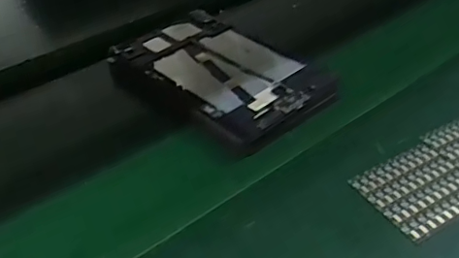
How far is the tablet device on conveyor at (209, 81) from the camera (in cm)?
63.7
